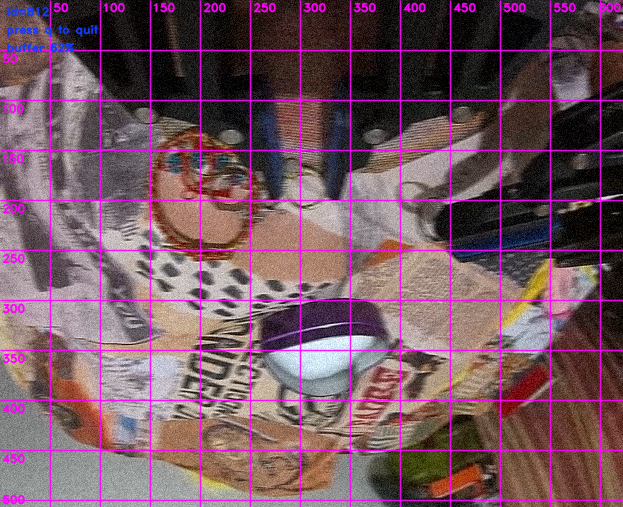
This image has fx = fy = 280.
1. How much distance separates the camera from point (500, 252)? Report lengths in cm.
11.0 centimetres.
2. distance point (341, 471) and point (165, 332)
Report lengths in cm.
160.4 centimetres.
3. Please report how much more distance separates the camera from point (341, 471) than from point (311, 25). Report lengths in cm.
115.7 centimetres.
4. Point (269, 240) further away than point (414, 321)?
No.
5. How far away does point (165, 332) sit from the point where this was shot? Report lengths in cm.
18.1 centimetres.
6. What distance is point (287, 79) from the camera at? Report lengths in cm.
9.0 centimetres.
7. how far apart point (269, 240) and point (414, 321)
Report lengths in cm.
16.0 centimetres.
